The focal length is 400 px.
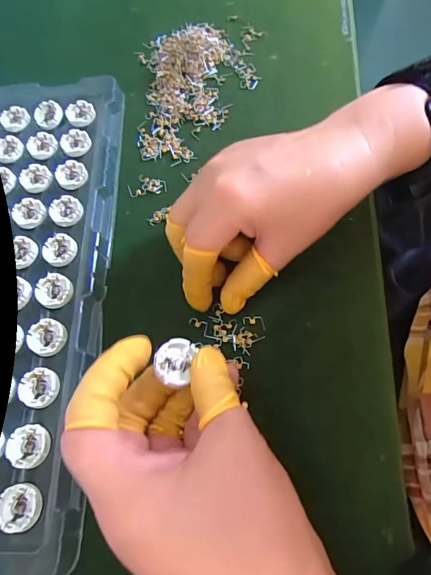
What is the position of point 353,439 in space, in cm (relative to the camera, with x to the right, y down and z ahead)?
(7.6, 8.4, 21.9)

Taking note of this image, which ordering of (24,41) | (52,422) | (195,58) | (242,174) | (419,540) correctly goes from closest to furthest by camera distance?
(242,174) < (52,422) < (419,540) < (195,58) < (24,41)

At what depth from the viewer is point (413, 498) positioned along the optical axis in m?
0.282

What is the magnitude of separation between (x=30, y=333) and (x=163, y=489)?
0.151m

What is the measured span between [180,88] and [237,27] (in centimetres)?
9.5

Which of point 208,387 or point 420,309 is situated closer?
point 208,387

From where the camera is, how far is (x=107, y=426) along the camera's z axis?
6.16 inches

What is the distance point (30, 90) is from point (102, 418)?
302mm

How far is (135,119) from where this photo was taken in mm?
329

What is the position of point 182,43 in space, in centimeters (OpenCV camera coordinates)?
(-2.8, -20.7, 33.5)

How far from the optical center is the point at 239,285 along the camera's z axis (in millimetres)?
232

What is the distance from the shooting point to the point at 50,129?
1.055 feet

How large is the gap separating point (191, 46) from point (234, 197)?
214mm

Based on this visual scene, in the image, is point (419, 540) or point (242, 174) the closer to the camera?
point (242, 174)

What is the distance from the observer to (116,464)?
146 mm

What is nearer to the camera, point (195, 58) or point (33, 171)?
point (33, 171)

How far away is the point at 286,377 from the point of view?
0.773ft

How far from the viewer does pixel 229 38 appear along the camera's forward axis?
35.7cm

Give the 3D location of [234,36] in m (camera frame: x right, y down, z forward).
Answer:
(0.017, -0.228, 0.360)

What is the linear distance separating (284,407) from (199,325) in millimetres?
71

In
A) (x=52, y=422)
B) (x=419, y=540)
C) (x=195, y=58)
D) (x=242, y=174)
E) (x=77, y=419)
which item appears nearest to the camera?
(x=77, y=419)

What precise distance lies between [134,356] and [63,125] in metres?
0.235

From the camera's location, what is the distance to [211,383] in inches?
6.91
